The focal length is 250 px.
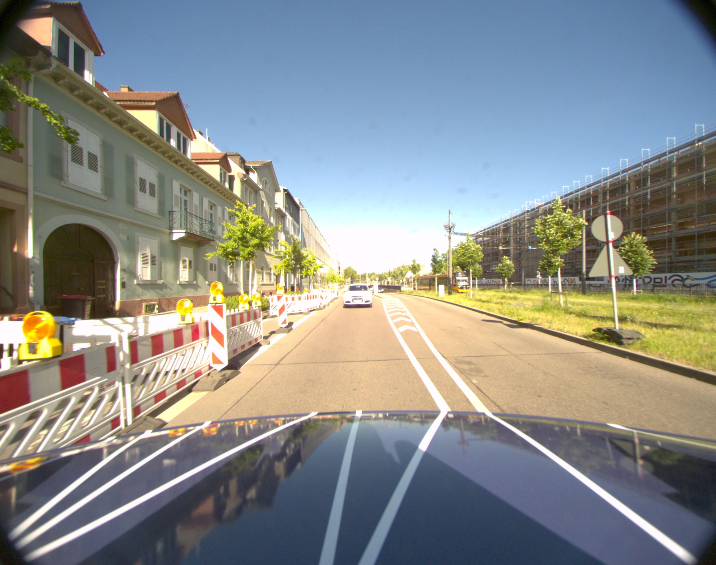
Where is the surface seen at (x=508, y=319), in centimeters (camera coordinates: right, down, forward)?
(581, 132, 977)

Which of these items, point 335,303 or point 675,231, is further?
point 675,231

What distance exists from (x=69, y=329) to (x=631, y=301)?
30550 mm

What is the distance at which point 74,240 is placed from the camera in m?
8.97

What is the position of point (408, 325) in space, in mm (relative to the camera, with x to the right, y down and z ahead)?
(1885, 1561, 9695)

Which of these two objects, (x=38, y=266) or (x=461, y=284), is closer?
(x=38, y=266)

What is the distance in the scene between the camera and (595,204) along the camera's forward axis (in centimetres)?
4647

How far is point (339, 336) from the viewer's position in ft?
26.9

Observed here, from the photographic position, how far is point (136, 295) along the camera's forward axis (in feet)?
37.1

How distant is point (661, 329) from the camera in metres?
8.06

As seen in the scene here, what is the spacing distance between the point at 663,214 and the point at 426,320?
5289cm

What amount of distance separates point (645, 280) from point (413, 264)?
30761mm

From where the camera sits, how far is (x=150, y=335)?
4342 millimetres

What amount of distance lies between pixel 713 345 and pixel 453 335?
556 cm

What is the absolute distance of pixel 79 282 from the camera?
9174 millimetres

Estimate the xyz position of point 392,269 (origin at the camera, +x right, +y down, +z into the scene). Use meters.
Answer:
(9.38, -4.46, 72.38)

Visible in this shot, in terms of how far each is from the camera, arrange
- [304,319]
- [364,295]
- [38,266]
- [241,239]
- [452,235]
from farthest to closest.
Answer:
[452,235] → [364,295] → [241,239] → [304,319] → [38,266]

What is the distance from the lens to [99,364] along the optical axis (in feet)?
7.98

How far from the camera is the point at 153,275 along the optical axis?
12254 millimetres

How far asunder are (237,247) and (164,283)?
13.1 ft

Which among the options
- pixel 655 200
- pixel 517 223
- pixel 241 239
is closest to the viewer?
pixel 241 239

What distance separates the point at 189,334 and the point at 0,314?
8.42 metres

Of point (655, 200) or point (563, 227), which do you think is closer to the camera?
point (563, 227)
